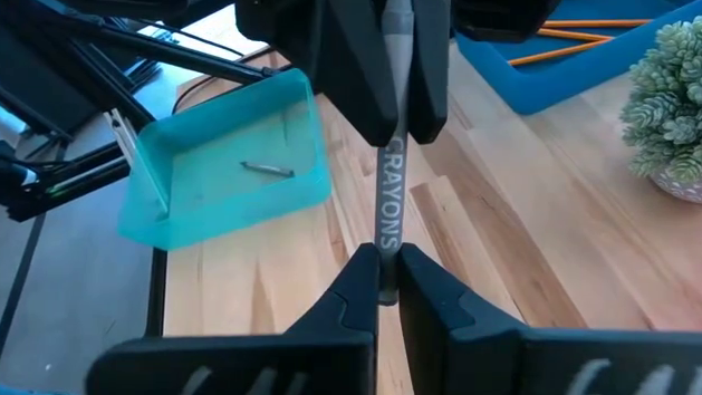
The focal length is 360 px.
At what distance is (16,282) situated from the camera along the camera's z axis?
1.733m

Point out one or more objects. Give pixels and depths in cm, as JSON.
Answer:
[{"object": "grey crayon", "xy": [392, 209], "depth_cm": 9.9}]

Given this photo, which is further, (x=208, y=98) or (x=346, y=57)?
(x=208, y=98)

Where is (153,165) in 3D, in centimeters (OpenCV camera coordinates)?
(-27.4, -4.4, 50.4)

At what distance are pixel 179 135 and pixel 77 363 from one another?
1.375 meters

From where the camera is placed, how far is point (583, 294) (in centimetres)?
30.2

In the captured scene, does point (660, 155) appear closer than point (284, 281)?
Yes

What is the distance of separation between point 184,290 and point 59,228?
193.6 centimetres

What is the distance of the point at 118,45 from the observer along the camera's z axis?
41.8 cm

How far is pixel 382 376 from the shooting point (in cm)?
31.4

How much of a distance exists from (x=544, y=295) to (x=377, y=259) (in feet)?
0.913

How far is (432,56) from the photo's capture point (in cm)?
9.8

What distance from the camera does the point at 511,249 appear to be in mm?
339

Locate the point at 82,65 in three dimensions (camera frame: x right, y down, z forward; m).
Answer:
(-0.315, -0.155, 0.426)

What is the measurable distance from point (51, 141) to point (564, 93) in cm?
305.6

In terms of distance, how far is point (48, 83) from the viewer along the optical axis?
7.292 ft

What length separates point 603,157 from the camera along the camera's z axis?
36.2 cm

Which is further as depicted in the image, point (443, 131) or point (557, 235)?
point (443, 131)
